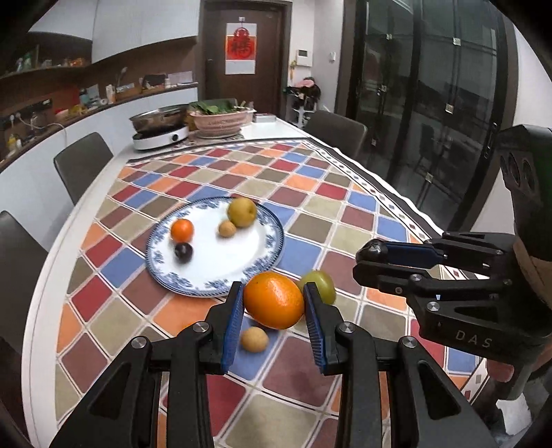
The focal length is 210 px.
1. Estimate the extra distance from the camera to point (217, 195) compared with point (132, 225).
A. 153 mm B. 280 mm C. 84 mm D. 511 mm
C
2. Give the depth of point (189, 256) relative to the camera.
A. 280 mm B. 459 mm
A
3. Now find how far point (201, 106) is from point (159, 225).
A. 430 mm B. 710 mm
B
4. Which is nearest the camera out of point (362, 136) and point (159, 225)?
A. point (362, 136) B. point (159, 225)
B
